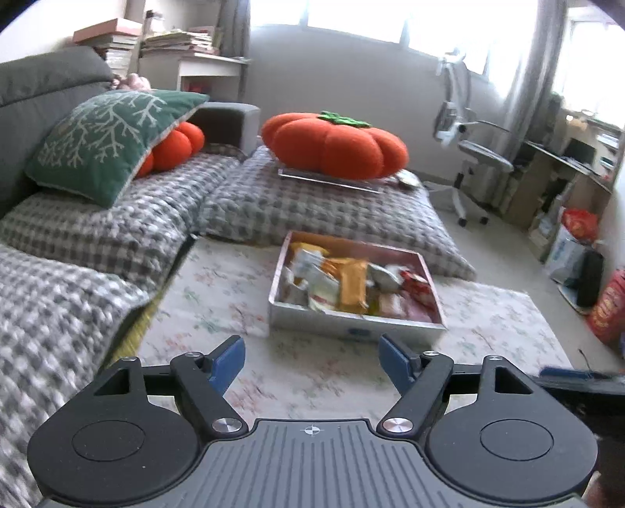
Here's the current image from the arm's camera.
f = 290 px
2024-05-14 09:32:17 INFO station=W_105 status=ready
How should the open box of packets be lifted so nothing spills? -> Keep it level, supporting both sides
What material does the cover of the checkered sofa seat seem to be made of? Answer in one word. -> Fabric
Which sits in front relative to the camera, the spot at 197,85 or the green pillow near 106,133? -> I'd say the green pillow near 106,133.
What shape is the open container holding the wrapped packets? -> A shallow rectangle
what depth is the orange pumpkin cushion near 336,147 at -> I'd estimate 58 centimetres.
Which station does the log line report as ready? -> W_105
